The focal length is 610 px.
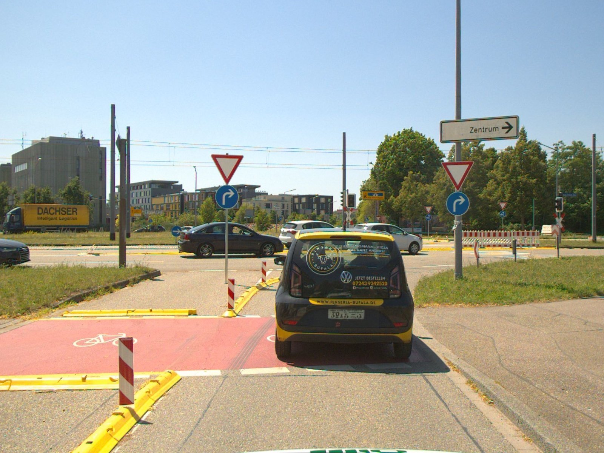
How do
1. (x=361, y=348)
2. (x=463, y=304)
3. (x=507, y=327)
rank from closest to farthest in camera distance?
(x=361, y=348)
(x=507, y=327)
(x=463, y=304)

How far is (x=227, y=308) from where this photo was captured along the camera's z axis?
36.8 feet

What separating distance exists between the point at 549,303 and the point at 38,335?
9296 mm

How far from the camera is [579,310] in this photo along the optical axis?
34.9 ft

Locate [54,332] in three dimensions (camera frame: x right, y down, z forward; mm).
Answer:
(-3495, 1428, 8790)

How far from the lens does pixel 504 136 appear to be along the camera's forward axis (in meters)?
15.4

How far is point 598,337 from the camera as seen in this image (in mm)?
7909

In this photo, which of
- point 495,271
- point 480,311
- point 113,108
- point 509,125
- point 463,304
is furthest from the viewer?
point 113,108

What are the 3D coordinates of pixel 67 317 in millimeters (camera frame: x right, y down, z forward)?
(-3761, 1397, 9963)

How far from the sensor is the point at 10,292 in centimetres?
1206

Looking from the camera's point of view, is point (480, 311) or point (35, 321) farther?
point (480, 311)

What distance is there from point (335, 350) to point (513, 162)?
6663 cm

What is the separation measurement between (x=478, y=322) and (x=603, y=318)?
201cm

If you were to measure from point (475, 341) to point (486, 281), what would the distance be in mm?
7306

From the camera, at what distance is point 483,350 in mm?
7314

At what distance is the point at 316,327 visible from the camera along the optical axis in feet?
21.2

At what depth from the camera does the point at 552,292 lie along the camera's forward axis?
43.3 feet

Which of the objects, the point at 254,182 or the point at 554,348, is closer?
the point at 554,348

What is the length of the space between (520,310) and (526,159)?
201 ft

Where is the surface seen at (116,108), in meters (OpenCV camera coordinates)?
(-12.53, -7.61, 41.65)

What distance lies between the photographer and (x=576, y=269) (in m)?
18.6

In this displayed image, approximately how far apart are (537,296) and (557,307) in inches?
72.7

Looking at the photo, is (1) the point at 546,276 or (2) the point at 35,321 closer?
(2) the point at 35,321
